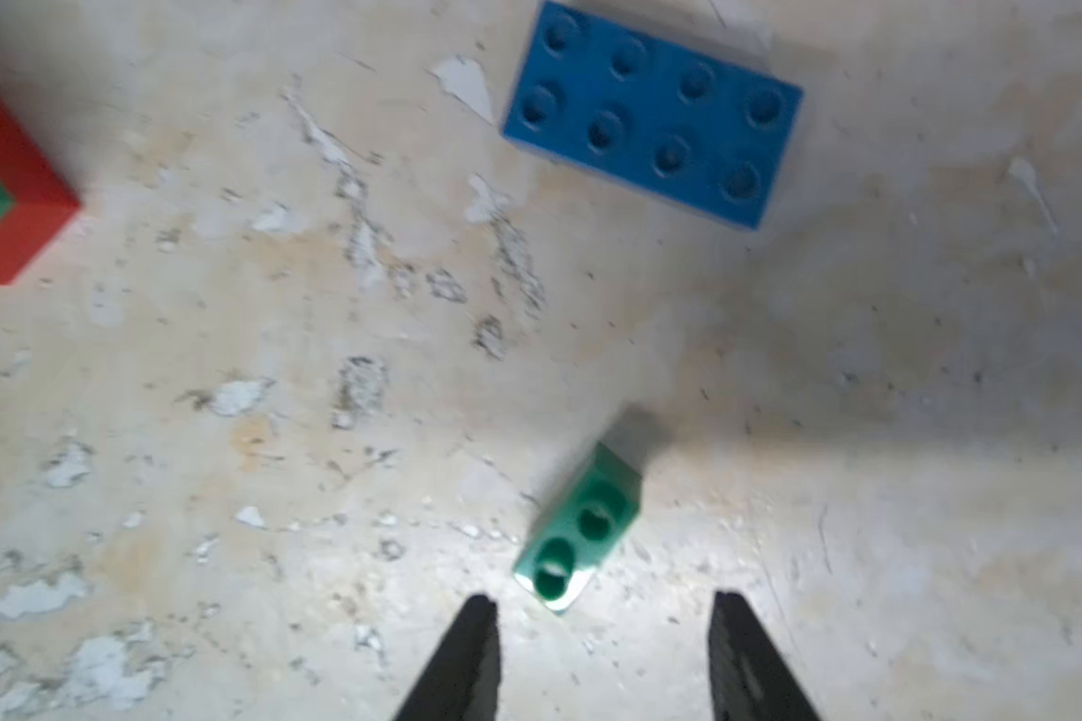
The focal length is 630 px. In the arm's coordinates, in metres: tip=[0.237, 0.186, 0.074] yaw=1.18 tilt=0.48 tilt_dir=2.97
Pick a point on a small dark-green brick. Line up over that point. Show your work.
Small dark-green brick: pixel (576, 527)
Spot straight below the gripper: (611, 509)
Offset right in the image ≈ -0.008 m
Offset up in the image ≈ -0.003 m
Image right, in the arm's axes = (cos(yaw), sin(yaw)) = (cos(1.18), sin(1.18)) = (0.381, 0.925)
Image up, in the arm's axes = (-sin(yaw), cos(yaw)) = (-0.925, 0.381)
Move = offset right * image right + offset up * image up = -0.008 * (0.381, 0.925) + (-0.003) * (-0.925, 0.381) = (0.000, -0.009) m
New position = tip + move = (0.237, 0.186) + (0.000, -0.009) = (0.237, 0.177) m
Distance to move = sqrt(0.000^2 + (-0.009)^2) = 0.009 m
Lined up already (within 0.02 m)? 0.009 < 0.02, so yes
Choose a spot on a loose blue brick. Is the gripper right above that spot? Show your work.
Loose blue brick: pixel (650, 110)
Spot straight below the gripper: (611, 509)
Offset right in the image ≈ 0.007 m
Offset up in the image ≈ 0.084 m
Image right, in the arm's axes = (cos(yaw), sin(yaw)) = (cos(1.18), sin(1.18)) = (0.381, 0.925)
Image up, in the arm's axes = (-sin(yaw), cos(yaw)) = (-0.925, 0.381)
Move = offset right * image right + offset up * image up = 0.007 * (0.381, 0.925) + 0.084 * (-0.925, 0.381) = (-0.075, 0.038) m
New position = tip + move = (0.237, 0.186) + (-0.075, 0.038) = (0.162, 0.224) m
Distance to move = sqrt((-0.075)^2 + 0.038^2) = 0.084 m
Lined up (within 0.02 m)? 0.084 >= 0.02, so no
